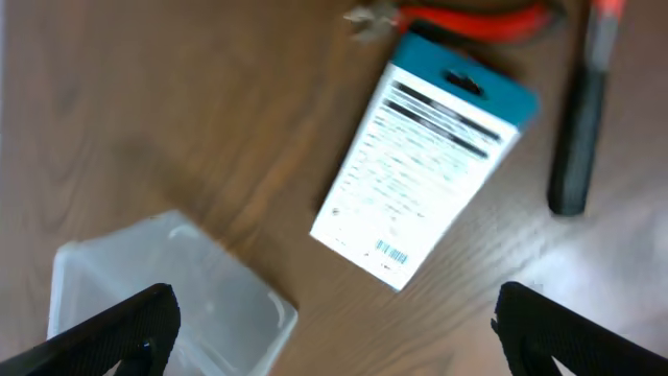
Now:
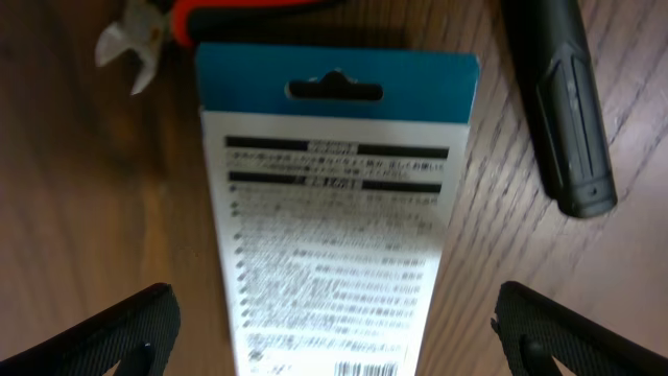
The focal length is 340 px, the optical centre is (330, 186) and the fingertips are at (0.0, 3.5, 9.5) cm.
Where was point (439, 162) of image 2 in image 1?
[493, 141]
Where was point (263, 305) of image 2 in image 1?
[358, 181]
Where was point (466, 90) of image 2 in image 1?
[526, 110]
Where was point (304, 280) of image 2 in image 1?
[388, 176]
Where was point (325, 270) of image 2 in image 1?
[403, 176]
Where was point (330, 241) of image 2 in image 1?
[415, 160]
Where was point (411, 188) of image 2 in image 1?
[473, 149]
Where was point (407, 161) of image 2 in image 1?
[478, 133]
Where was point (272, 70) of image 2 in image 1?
[437, 60]
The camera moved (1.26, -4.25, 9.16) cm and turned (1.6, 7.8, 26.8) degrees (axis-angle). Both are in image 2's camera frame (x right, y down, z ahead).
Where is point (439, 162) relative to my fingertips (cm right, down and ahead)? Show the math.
In image 1: (493, 141)
Lens distortion: small
Corrected for the turn = (493, 141) rotated by (-1.6, -7.8, -26.8) degrees = (407, 98)
Shift in y = 98 − 162 = -64 px
Pixels from centre = 98 − 186 = -88 px
Depth = (focal length × move down − pixels from centre × move ahead) ÷ shift = (340 × (-4.25) − (-88) × 9.16) ÷ (-64) = (-1445 − (-806.08)) ÷ (-64) = -638.92 ÷ (-64) = 10.0 cm
Right of the camera = (x − centre x) × depth ÷ focal length = (439 − 330) × 10.0 ÷ 340 = 3.2 cm
Down from the camera = (y − centre y) × depth ÷ focal length = (162 − 186) × 10.0 ÷ 340 = -0.7 cm
Offset = (right, down, depth) − fingertips = (3.2, -0.7, 10.0) − (0.0, 3.5, 9.5) = (3.2, -4.2, 0.5) cm
Is that point where the fingertips would close? no
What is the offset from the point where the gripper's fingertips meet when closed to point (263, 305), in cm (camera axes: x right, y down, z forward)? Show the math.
In image 1: (358, 181)
Lens distortion: small
Corrected for the turn = (358, 181) rotated by (-1.6, -7.8, -26.8) degrees = (310, 189)
Shift in y = 189 − 305 = -116 px
Pixels from centre = 189 − 186 = 3 px
Depth = (focal length × move down − pixels from centre × move ahead) ÷ shift = (340 × (-4.25) − 3 × 9.16) ÷ (-116) = (-1445 − 27.48) ÷ (-116) = -1472.48 ÷ (-116) = 12.7 cm
Right of the camera = (x − centre x) × depth ÷ focal length = (263 − 330) × 12.7 ÷ 340 = -2.5 cm
Down from the camera = (y − centre y) × depth ÷ focal length = (305 − 186) × 12.7 ÷ 340 = 4.4 cm
Offset = (right, down, depth) − fingertips = (-2.5, 4.4, 12.7) − (0.0, 3.5, 9.5) = (-2.5, 0.9, 3.2) cm
Is that point where the fingertips would close? no
